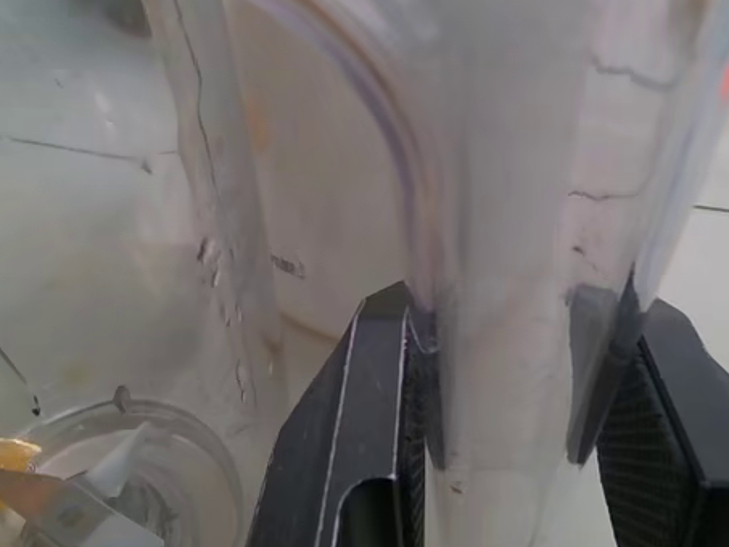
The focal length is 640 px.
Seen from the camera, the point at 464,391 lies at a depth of 3.0 in.
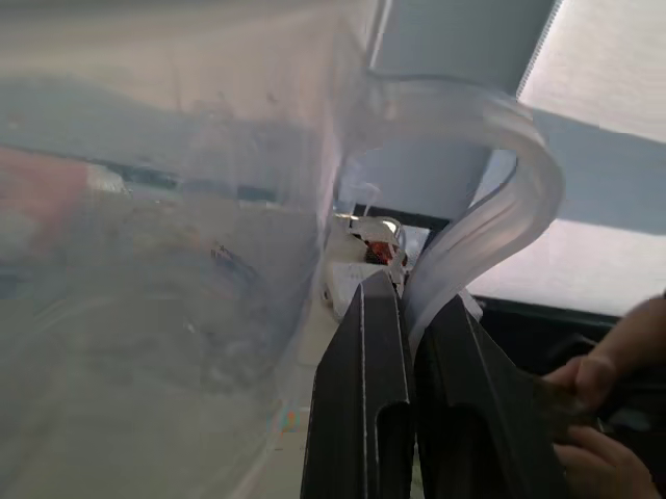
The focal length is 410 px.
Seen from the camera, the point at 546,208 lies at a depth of 2.7 in.
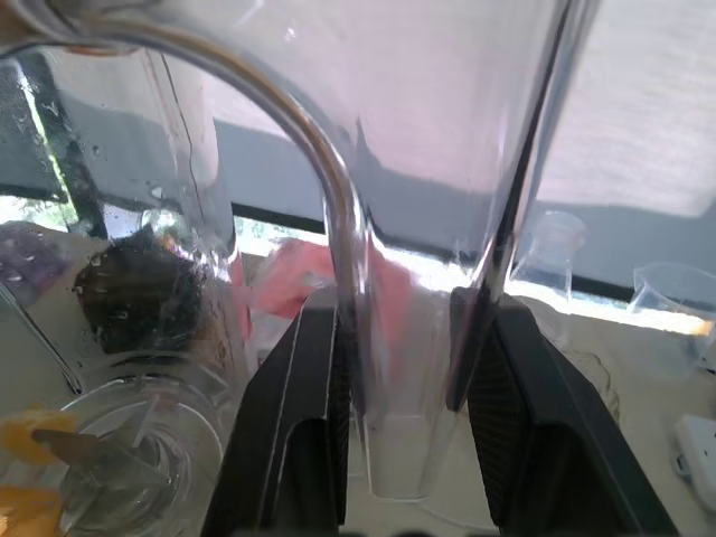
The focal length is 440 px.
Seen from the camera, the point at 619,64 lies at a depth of 22.4 in.
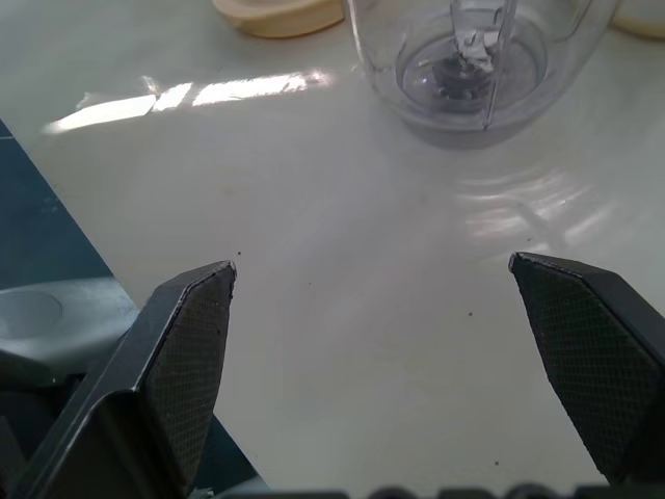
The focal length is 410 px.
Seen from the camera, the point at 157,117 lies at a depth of 11.0 in.
